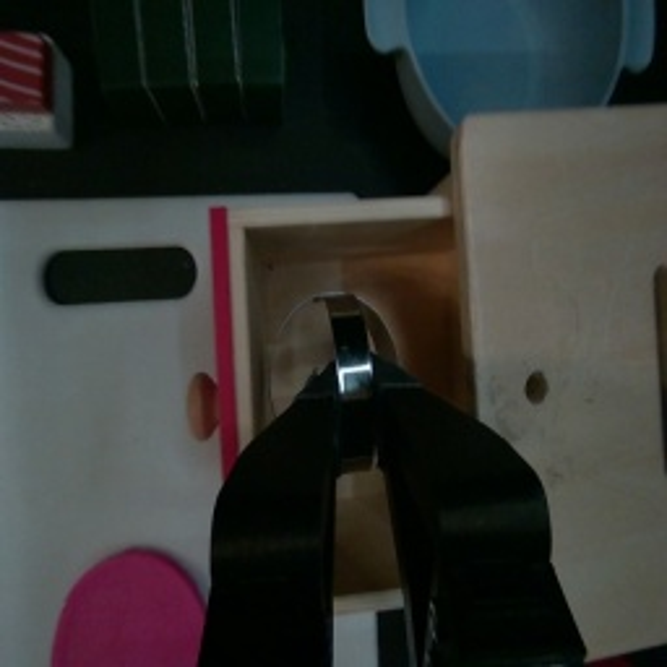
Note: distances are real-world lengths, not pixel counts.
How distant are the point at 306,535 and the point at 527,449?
85 millimetres

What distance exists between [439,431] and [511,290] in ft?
0.18

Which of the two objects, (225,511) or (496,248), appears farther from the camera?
(496,248)

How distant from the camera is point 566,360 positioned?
0.416 feet

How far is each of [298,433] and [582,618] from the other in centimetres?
10.5

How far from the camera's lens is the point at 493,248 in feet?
0.41

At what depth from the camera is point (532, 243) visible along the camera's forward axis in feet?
0.41

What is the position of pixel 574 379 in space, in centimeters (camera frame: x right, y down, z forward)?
(7.7, 1.1, 12.7)

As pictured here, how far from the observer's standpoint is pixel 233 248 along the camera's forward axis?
0.409 ft

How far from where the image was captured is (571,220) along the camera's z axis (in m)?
0.13

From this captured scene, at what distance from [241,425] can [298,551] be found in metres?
0.06

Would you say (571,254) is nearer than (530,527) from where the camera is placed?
No

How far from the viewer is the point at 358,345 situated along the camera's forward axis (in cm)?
12.5

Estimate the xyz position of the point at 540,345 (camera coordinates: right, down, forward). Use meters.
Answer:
(0.065, 0.003, 0.126)

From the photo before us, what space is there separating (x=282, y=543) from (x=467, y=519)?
3.2 cm

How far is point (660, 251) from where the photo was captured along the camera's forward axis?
13.1 cm

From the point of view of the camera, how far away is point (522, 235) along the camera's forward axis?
0.414 feet

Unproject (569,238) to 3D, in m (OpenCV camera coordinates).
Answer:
(0.075, -0.023, 0.128)

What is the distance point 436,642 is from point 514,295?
8.0 cm

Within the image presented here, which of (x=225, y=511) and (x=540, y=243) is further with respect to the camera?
(x=540, y=243)

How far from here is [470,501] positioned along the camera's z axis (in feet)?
0.23
